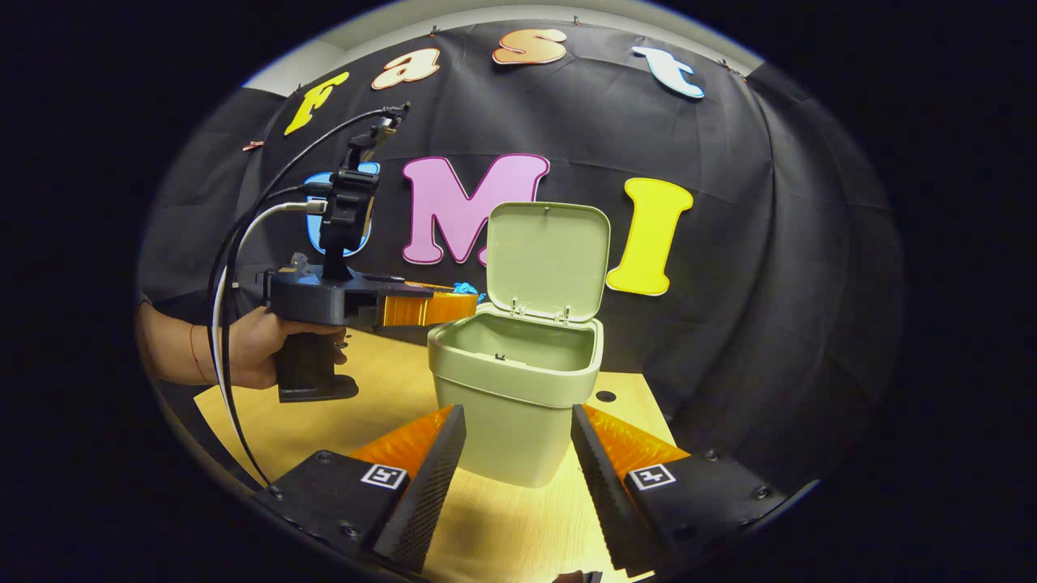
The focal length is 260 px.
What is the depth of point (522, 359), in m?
0.48
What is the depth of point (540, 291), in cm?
42.3
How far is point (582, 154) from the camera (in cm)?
46.3
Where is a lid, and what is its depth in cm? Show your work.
Pixel: (547, 259)
Edge pixels: (487, 257), (607, 265)
Size in the image = sqrt((607 - 487)^2 + (265 - 257)^2) = 120 px
Physical size: about 19.4 cm
Depth = focal length * physical size / size in the image = 260 * 19.4 / 120 = 42.0 cm
